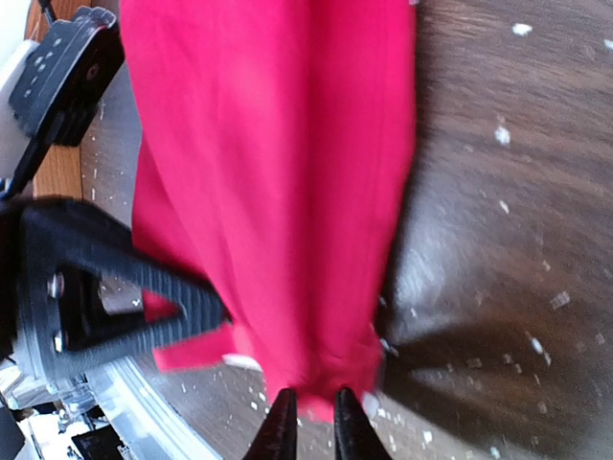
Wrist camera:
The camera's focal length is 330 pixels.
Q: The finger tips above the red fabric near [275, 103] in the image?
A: No.
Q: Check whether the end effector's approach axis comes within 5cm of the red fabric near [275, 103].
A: No
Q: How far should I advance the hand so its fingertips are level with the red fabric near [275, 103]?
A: About 0.4in along the axis.
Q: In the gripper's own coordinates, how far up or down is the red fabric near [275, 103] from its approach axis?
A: Move the gripper 3.3in up.
